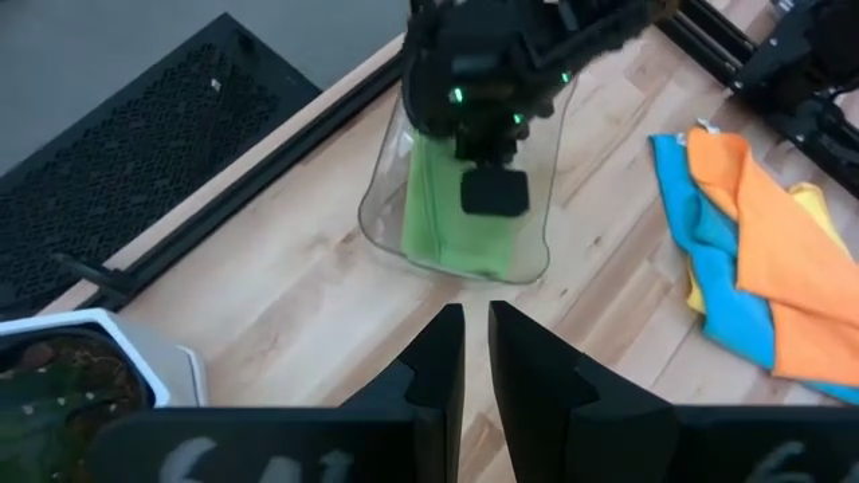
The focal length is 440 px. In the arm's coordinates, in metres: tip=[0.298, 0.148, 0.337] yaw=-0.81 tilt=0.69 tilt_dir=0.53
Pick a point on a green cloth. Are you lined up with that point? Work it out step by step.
Green cloth: at (458, 240)
Where the gripper would land, going straight down: (381, 373)
Error right in the picture ~ 0.077 m
Error up in the picture ~ 0.137 m
Picture right, in the arm's axes = (cos(yaw), sin(yaw)) = (cos(-0.81), sin(-0.81)) = (0.689, -0.724)
Picture up, in the arm's axes = (-sin(yaw), cos(yaw)) = (0.724, 0.689)
Move = error right * picture right + error up * picture up = 0.077 * (0.689, -0.724) + 0.137 * (0.724, 0.689) = (0.152, 0.039) m
Target = tip + move = (0.298, 0.148) + (0.152, 0.039) = (0.450, 0.187) m
Length of the move = sqrt(0.152**2 + 0.039**2) = 0.157 m
Lined up (within 0.02 m)? 0.157 >= 0.02, so no
